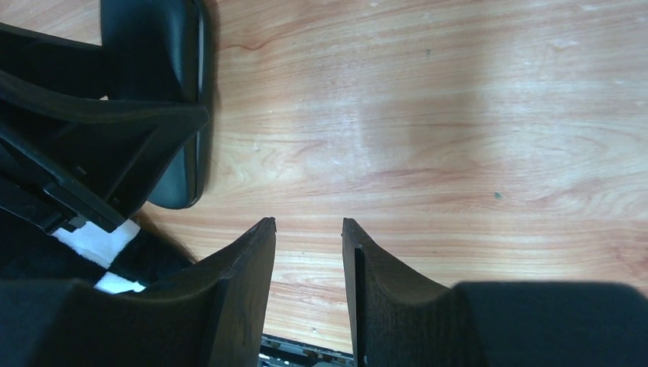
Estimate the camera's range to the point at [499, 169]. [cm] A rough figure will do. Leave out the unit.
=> 17
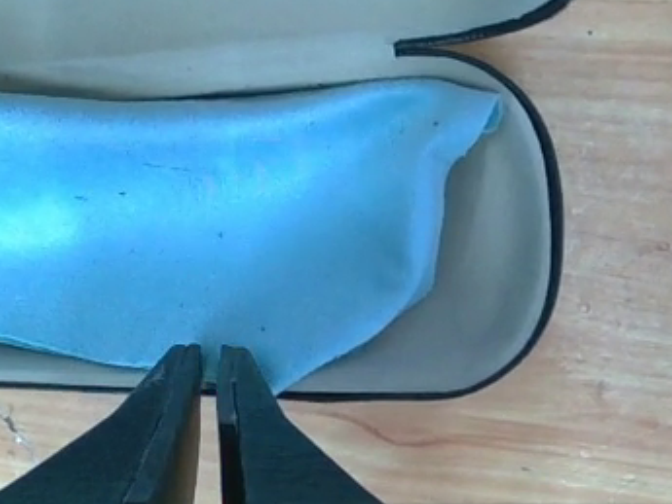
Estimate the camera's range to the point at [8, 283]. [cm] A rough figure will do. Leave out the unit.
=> 17
